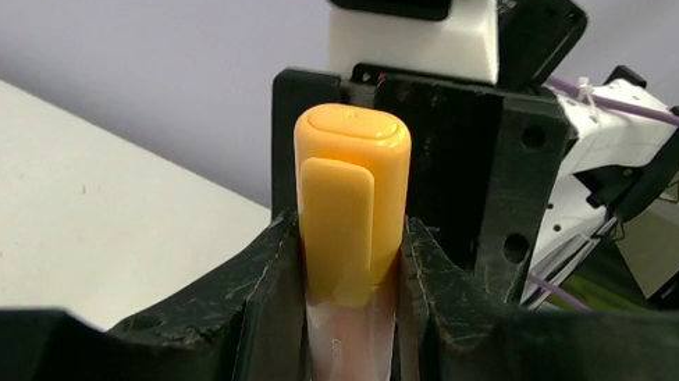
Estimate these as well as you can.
<question>How long is a straight line from the fingertips to the highlighter at (351, 149) in mm?</question>
<answer>50 mm</answer>
